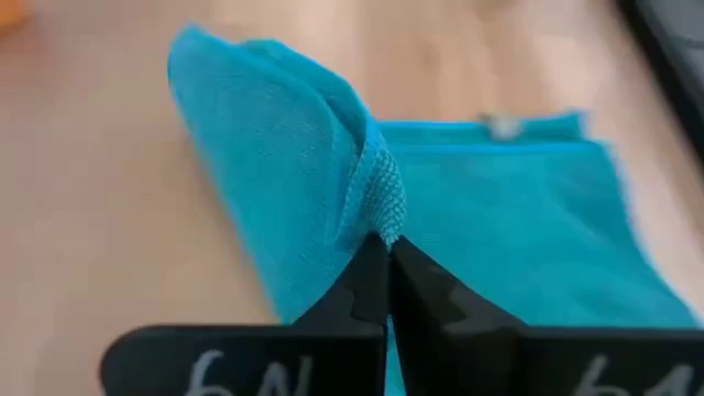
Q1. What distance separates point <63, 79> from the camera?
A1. 7.4 inches

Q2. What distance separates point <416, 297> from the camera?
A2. 2.7 inches

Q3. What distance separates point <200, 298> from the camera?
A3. 6.2 inches

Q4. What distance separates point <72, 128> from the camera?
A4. 7.0 inches

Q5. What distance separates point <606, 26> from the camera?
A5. 12.1 inches

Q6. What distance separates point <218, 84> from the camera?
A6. 6.1 inches

